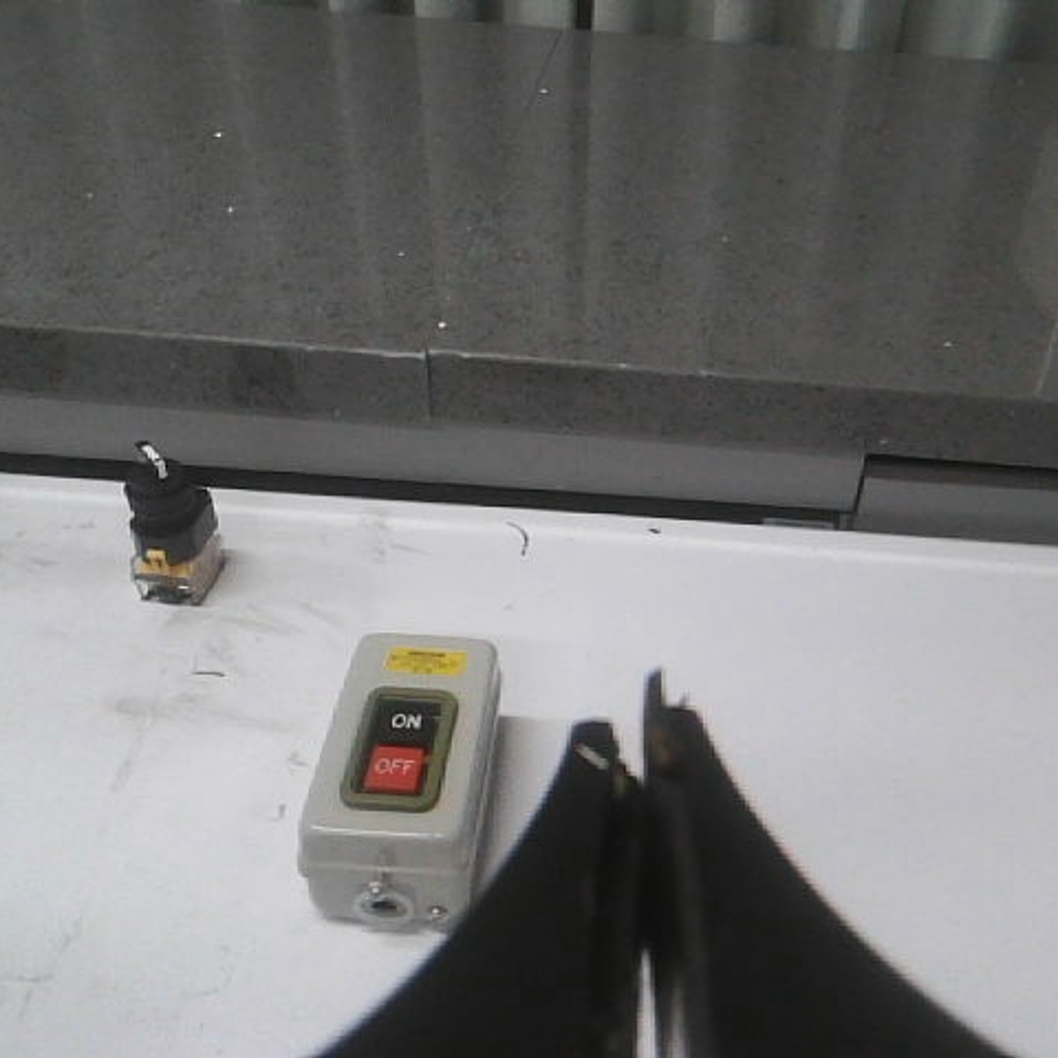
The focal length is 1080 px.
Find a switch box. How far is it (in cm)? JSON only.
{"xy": [393, 814], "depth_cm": 36.2}
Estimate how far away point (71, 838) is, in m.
0.406
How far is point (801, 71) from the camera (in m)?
0.944
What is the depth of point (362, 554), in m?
0.544
